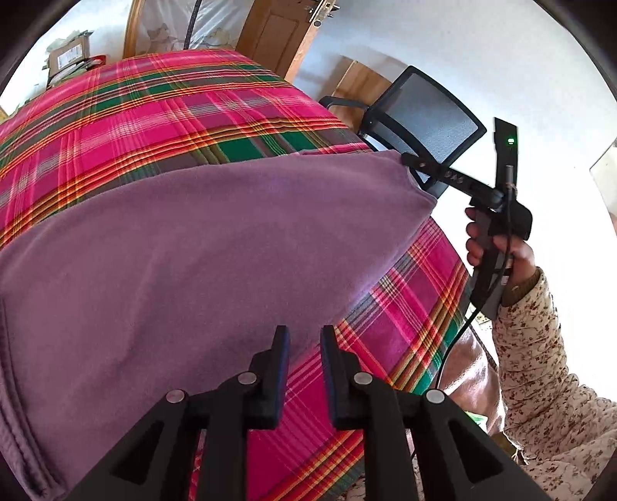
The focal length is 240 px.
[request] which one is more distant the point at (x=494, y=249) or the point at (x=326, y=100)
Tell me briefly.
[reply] It would be the point at (x=326, y=100).
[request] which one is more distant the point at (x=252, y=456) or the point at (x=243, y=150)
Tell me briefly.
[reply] It would be the point at (x=243, y=150).
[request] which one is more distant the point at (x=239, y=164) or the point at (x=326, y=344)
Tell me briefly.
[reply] It would be the point at (x=239, y=164).
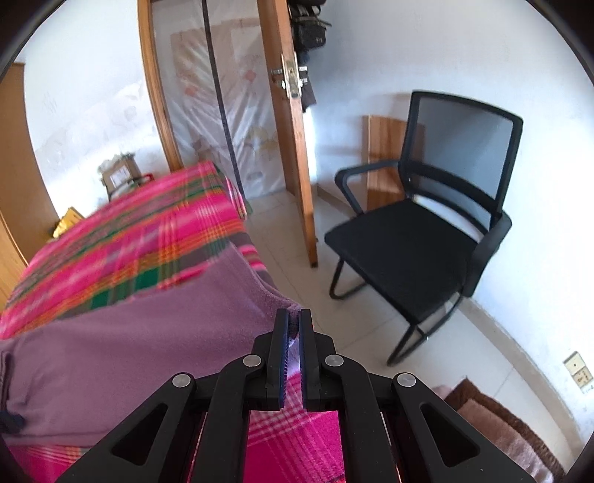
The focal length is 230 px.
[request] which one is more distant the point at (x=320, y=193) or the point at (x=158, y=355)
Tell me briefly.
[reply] It would be the point at (x=320, y=193).
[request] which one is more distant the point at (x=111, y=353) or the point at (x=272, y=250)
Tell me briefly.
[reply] It would be the point at (x=272, y=250).
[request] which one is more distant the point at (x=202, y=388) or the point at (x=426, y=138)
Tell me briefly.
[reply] It would be the point at (x=426, y=138).
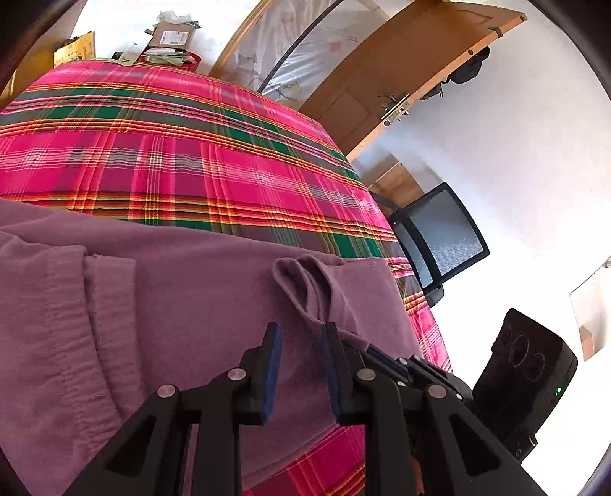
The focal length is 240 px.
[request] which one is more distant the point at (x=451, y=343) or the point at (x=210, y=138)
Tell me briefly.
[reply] It would be the point at (x=451, y=343).
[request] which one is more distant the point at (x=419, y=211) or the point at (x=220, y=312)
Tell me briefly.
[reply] It would be the point at (x=419, y=211).
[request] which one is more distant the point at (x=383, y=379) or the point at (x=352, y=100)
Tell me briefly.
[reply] It would be the point at (x=352, y=100).
